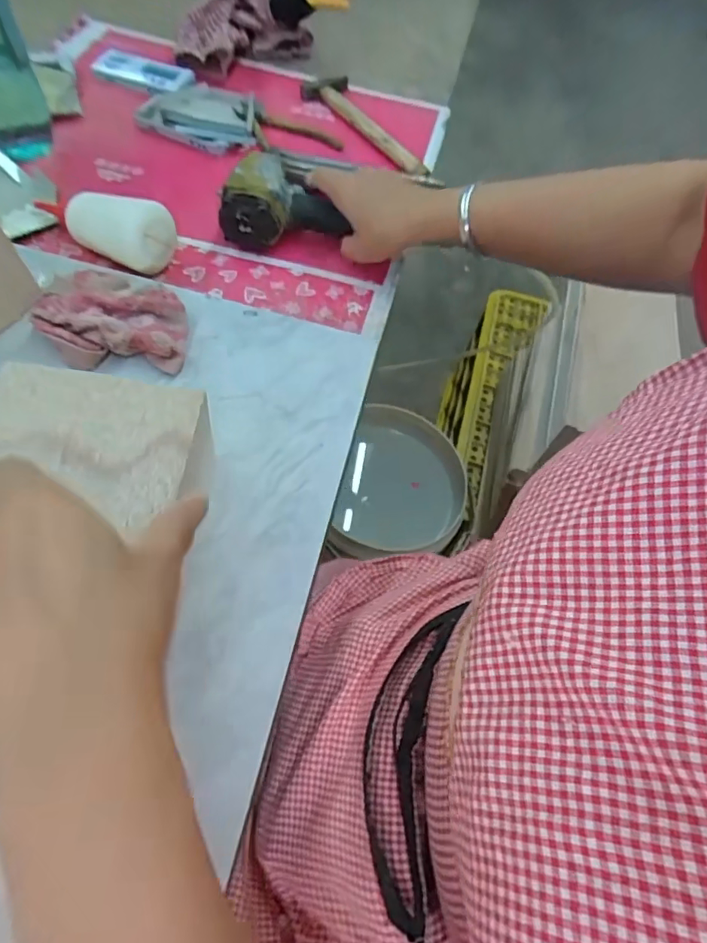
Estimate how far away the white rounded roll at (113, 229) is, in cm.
52.0
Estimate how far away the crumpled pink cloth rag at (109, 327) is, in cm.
46.6
